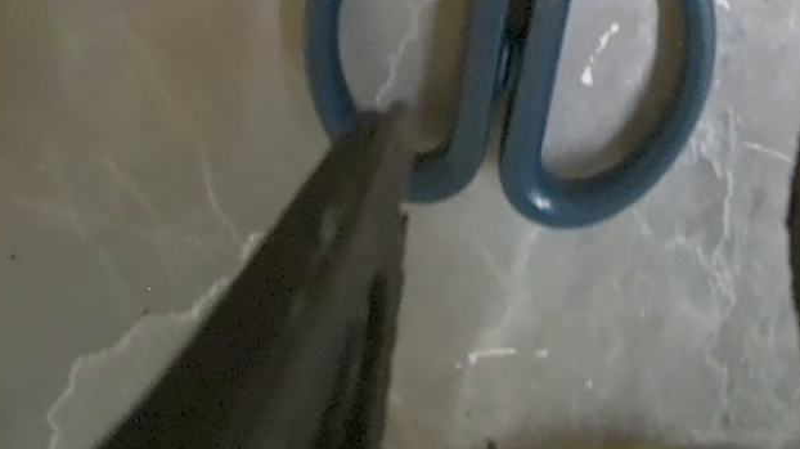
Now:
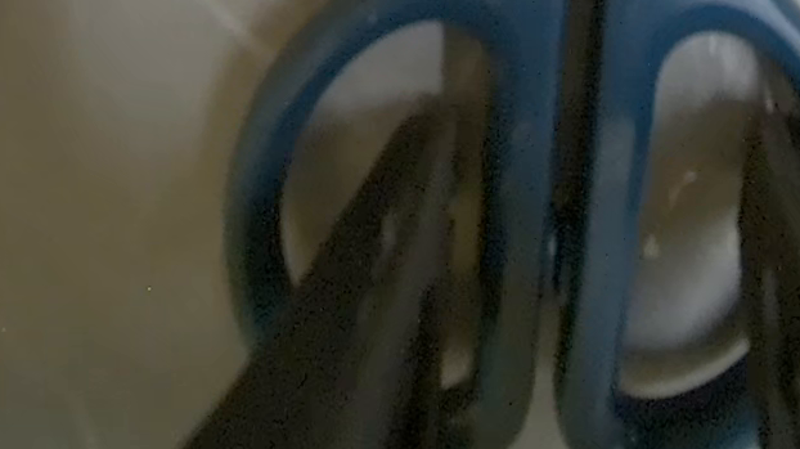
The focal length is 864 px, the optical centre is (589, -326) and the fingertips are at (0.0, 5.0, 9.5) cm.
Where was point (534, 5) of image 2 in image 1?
out of view
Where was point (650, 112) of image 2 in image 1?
out of view
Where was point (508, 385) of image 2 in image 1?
[467, 147]
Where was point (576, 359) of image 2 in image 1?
[514, 132]
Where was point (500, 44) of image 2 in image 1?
out of view
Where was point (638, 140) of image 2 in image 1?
out of view
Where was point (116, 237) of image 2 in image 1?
[239, 30]
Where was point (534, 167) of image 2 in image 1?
out of view
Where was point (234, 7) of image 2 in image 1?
out of view
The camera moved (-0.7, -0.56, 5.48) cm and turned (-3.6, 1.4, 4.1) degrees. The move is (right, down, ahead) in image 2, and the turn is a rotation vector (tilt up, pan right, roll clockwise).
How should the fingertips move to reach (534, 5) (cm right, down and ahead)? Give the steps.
In image 1: out of view, so can't triangulate
Estimated depth ≈ 8.4 cm
Right of the camera ≈ -0.5 cm
Down from the camera ≈ 3.0 cm
Offset = (right, down, depth) - fingertips = (-0.5, 3.0, 8.4) - (0.0, 5.0, 9.5) = (-0.5, -2.0, -1.1) cm
Between the fingers? no
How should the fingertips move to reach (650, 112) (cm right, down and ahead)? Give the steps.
In image 1: out of view, so can't triangulate
Estimated depth ≈ 8.7 cm
Right of the camera ≈ 0.6 cm
Down from the camera ≈ 4.1 cm
Offset = (right, down, depth) - fingertips = (0.6, 4.1, 8.7) - (0.0, 5.0, 9.5) = (0.6, -0.9, -0.8) cm
Between the fingers? maybe
